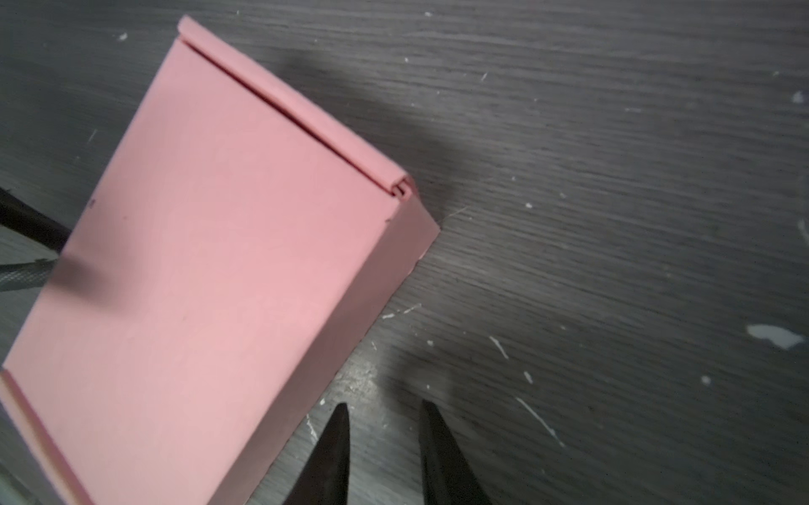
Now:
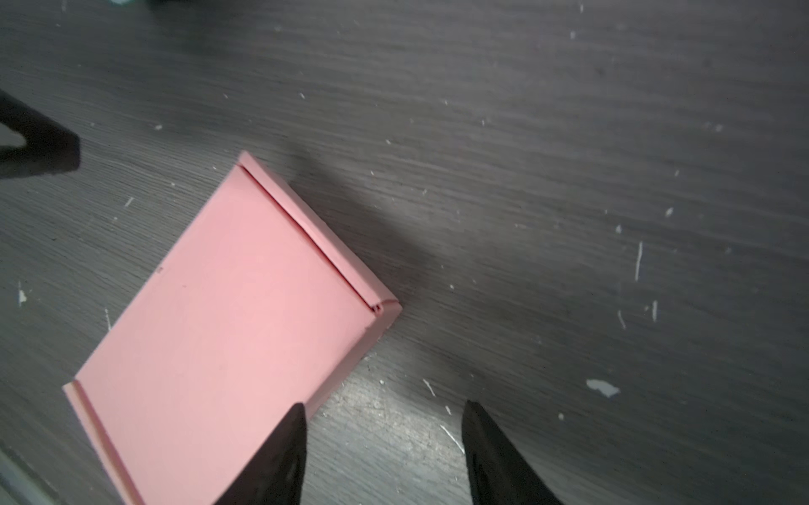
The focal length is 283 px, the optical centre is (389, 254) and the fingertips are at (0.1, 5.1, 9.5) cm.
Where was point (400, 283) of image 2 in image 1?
[451, 207]
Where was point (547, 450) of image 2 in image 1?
[684, 429]
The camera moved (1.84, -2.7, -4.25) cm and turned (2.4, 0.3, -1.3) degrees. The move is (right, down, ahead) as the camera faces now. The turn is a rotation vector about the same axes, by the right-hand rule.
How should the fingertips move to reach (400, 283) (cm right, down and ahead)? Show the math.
Same point in image 1: (451, 207)
Lens distortion: small
With the camera's turn undone = (451, 207) rotated by (-2.4, -0.3, 1.3) degrees = (450, 221)
Disparity in y = 221 − 283 = -62 px
Pixels from centre = 221 − 254 = -33 px
Depth = (focal length × move down − pixels from centre × move ahead) / disparity = (283 × (-2.7) − (-33) × (-4.25)) / (-62) = (-764.1 − 140.25) / (-62) = -904.35 / (-62) = 14.6 cm
Right of the camera = (x − centre x) × depth / focal length = (400 − 389) × 14.6 / 283 = 0.6 cm
Down from the camera = (y − centre y) × depth / focal length = (283 − 254) × 14.6 / 283 = 1.5 cm
Offset = (right, down, depth) − fingertips = (0.6, 1.5, 14.6) − (0.1, 5.1, 9.5) = (0.5, -3.6, 5.1) cm
Between the fingers? no
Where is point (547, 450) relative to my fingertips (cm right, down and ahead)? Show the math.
Same point in image 1: (684, 429)
Lens distortion: small
With the camera's turn undone = (684, 429) rotated by (-2.4, -0.3, 1.3) degrees = (685, 452)
Disparity in x = 685 − 547 = 138 px
Pixels from centre = 685 − 389 = 296 px
Depth = (focal length × move right − pixels from centre × move ahead) / disparity = (283 × 1.84 − 296 × (-4.25)) / 138 = (520.72 − (-1258)) / 138 = 1778.72 / 138 = 12.9 cm
Right of the camera ≈ 7.2 cm
Down from the camera ≈ 8.4 cm
Offset = (right, down, depth) − fingertips = (7.2, 8.4, 12.9) − (0.1, 5.1, 9.5) = (7.1, 3.3, 3.4) cm
Between the fingers? no
